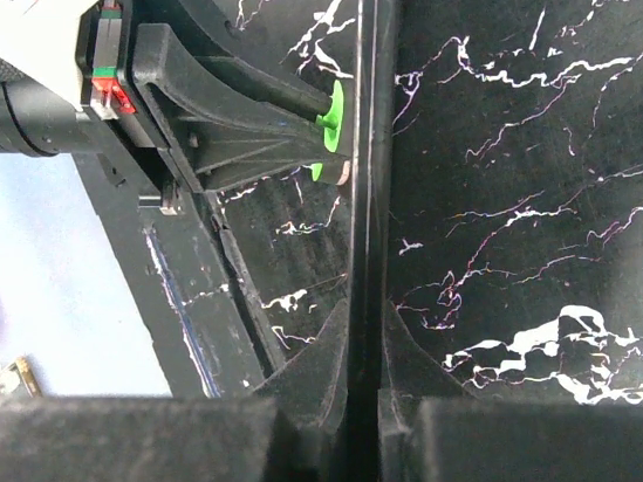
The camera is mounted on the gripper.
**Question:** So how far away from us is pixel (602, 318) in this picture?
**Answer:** 230 millimeters

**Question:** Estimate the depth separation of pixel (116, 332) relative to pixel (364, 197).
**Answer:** 426 millimeters

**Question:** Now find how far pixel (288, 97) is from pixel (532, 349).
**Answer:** 177 millimeters

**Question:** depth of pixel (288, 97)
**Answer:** 243 millimeters

